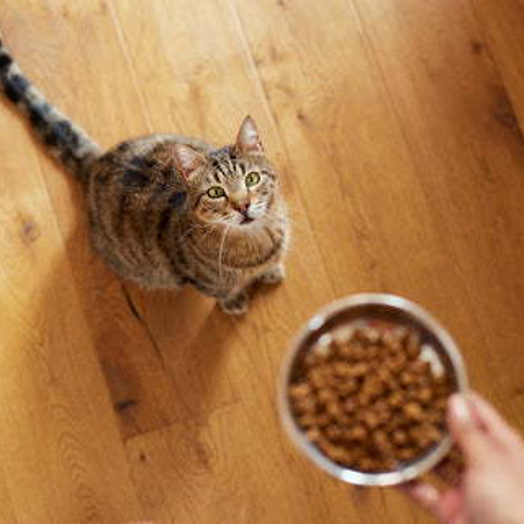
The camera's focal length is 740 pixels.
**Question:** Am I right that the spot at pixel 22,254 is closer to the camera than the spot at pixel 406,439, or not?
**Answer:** No

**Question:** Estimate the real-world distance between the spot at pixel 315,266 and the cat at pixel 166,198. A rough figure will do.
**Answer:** ~0.20 metres

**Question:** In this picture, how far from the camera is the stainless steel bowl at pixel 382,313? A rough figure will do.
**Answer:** ~0.65 metres

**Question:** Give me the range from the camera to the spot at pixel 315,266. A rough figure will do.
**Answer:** ~0.83 metres

